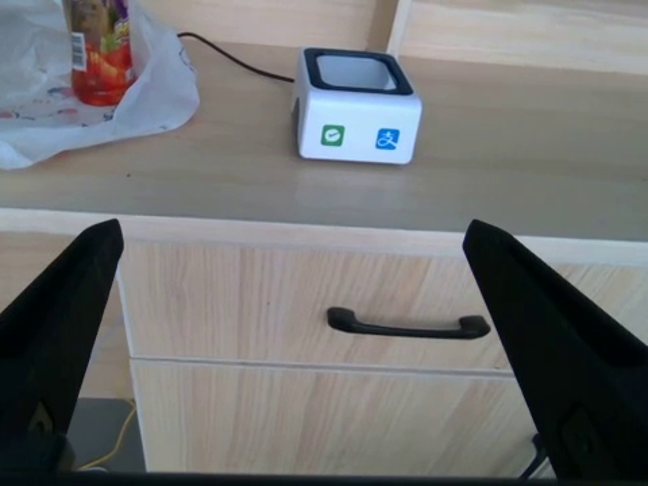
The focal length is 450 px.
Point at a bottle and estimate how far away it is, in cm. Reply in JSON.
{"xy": [104, 74], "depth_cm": 43.0}
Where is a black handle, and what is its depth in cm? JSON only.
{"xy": [343, 321], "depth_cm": 34.9}
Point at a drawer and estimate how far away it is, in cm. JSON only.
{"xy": [230, 303], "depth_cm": 35.4}
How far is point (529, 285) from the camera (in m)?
0.100
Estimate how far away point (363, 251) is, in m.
0.321
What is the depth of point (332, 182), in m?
0.356
